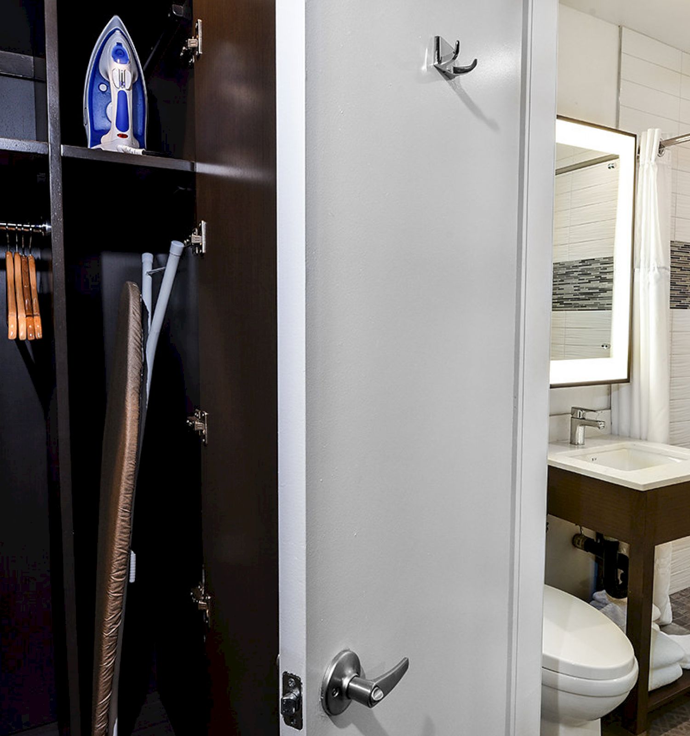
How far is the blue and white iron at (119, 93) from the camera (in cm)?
143.7
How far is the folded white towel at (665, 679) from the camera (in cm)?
207.4
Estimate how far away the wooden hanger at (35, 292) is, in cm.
145.7
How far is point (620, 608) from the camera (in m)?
2.381
